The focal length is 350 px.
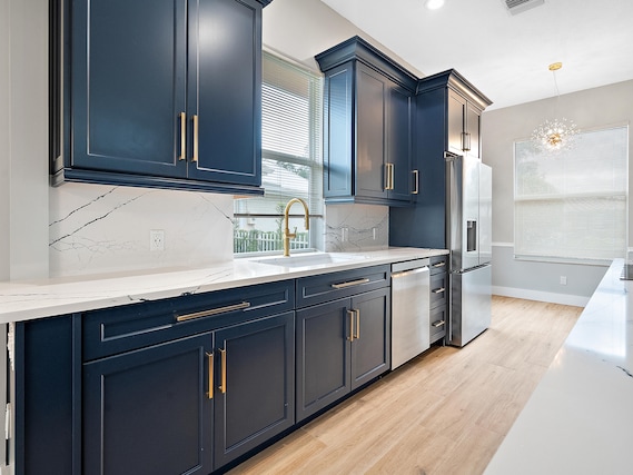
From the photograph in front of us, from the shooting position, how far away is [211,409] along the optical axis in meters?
1.52

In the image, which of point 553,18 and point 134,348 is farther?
point 553,18

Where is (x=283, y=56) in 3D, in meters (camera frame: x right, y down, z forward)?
(-0.26, -1.39, 2.69)

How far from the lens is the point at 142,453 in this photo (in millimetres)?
1325

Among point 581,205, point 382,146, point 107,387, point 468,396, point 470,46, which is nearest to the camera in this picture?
point 107,387

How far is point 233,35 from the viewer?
1.92 m

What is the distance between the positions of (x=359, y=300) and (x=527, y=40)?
130 inches

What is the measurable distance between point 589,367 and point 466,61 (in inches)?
168

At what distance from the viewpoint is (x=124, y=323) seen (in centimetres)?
126

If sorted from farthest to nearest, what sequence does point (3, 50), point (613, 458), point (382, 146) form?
point (382, 146) > point (3, 50) > point (613, 458)

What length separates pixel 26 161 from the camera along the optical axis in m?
1.53

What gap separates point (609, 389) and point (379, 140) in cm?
276

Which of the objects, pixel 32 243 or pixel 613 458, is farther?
pixel 32 243

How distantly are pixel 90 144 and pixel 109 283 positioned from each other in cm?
59

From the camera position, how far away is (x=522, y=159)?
5.48 m

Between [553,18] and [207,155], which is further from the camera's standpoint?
[553,18]

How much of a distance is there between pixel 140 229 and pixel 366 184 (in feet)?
5.93

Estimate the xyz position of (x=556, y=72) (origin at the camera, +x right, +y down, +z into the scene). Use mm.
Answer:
(2965, -2033, 4399)

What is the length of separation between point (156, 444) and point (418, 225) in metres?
2.93

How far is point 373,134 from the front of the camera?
120 inches

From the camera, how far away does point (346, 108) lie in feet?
9.53

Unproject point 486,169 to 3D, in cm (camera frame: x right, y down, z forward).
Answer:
(184, -73, 383)

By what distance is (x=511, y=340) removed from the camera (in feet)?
11.9
